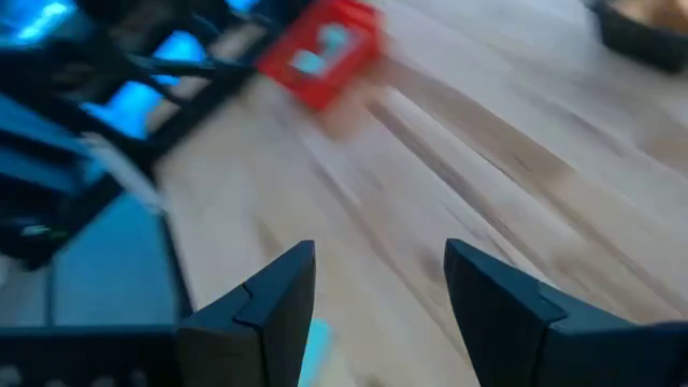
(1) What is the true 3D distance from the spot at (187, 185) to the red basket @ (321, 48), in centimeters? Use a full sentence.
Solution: The direct distance between the spot at (187, 185) and the red basket @ (321, 48) works out to 29.1 cm.
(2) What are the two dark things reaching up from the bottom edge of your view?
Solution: Black gripper fingers
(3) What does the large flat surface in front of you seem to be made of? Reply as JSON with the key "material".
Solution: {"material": "wood"}
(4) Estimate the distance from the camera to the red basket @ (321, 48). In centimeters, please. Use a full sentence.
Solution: The red basket @ (321, 48) lies at roughly 51.5 cm from the camera.
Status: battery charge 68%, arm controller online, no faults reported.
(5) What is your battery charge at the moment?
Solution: My battery charge is 68%.
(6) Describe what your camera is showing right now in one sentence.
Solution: A blurry, tilted view over a pale wooden surface shows a red container with light teal items in it, part of a black container at the upper right, dark framework with a blue glow on the left, and two black gripper fingers at the bottom.
